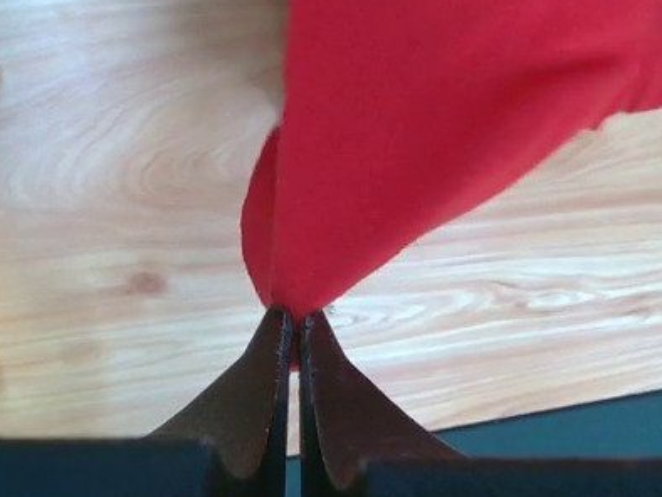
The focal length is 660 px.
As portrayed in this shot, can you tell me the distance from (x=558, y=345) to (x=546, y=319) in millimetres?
20

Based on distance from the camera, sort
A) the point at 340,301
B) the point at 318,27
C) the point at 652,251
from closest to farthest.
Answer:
the point at 318,27 → the point at 340,301 → the point at 652,251

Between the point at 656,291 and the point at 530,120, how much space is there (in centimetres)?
14.7

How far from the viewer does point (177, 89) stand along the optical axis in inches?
9.89

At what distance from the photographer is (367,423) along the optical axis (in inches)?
3.27

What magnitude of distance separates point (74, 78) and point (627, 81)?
0.757 ft

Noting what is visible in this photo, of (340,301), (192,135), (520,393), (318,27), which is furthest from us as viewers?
(520,393)

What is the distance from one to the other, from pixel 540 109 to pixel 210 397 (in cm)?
22.1

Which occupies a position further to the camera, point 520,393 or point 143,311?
point 520,393

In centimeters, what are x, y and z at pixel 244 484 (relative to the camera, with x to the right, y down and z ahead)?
(-0.6, 1.5, 4.2)

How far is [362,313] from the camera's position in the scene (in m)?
0.319

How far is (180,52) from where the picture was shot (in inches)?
9.65

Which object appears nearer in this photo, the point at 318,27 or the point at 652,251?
the point at 318,27

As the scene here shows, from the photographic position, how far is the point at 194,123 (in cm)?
25.9

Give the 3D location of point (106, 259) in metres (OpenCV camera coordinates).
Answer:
(-0.096, 0.005, 0.277)

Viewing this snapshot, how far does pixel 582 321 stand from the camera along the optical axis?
0.355 metres

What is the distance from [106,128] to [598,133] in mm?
217

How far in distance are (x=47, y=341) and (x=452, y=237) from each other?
7.52 inches

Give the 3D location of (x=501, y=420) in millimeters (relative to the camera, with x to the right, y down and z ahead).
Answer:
(95, 96, 375)

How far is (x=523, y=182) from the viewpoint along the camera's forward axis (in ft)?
1.005

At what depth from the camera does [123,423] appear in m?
0.318

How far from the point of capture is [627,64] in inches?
11.16

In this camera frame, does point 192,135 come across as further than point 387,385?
No
